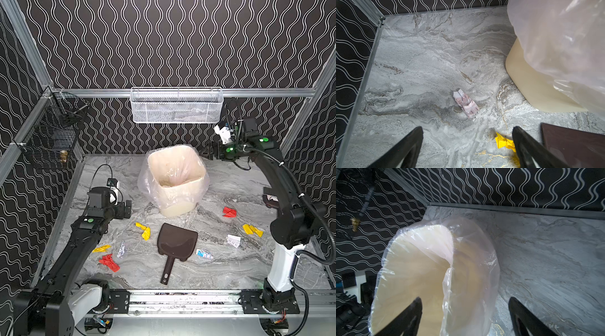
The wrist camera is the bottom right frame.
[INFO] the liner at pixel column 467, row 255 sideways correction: 0.4 cm right
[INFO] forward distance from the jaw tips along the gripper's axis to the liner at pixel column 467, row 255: 6.4 cm
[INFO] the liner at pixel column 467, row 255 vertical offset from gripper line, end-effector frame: 1.5 cm up
